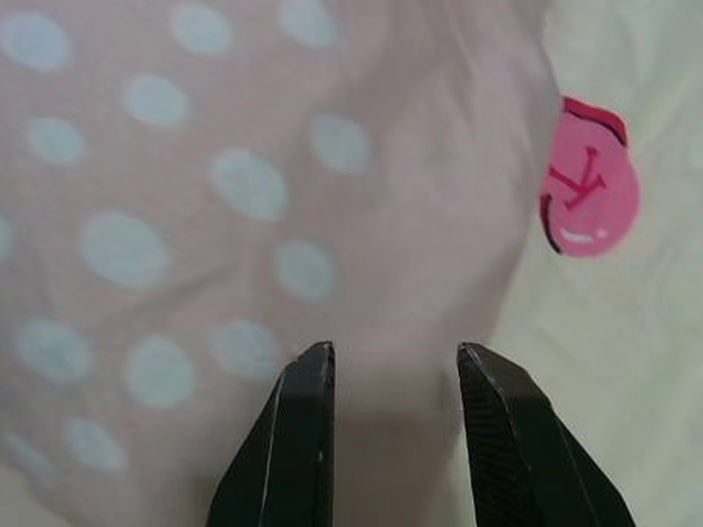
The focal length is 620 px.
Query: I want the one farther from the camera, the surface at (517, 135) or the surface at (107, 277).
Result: the surface at (517, 135)
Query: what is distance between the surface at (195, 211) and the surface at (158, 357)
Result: 33 millimeters
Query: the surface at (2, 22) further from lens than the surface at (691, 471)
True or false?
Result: false
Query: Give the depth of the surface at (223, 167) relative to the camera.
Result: 135 millimeters
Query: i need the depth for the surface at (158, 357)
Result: 131 millimeters
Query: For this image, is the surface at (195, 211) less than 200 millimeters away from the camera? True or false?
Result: true
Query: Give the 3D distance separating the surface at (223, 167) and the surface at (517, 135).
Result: 86 millimeters
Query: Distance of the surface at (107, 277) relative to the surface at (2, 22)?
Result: 65 millimeters
